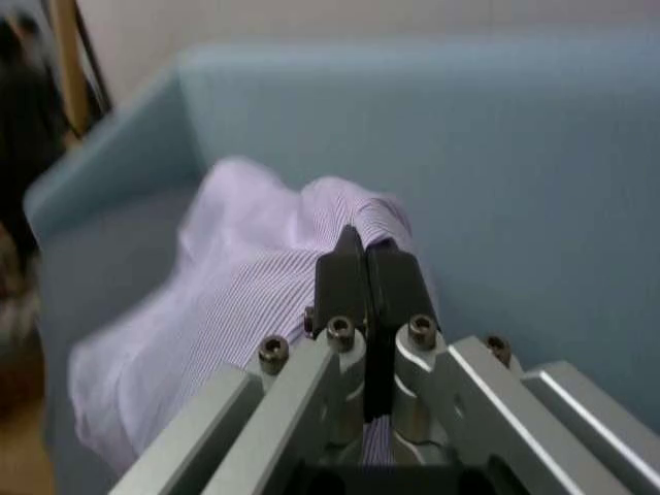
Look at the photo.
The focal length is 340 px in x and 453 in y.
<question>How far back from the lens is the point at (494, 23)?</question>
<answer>around 51.4 cm</answer>
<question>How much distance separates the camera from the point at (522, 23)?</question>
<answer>around 48.4 cm</answer>
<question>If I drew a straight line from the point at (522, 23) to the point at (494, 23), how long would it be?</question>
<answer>around 4.2 cm</answer>
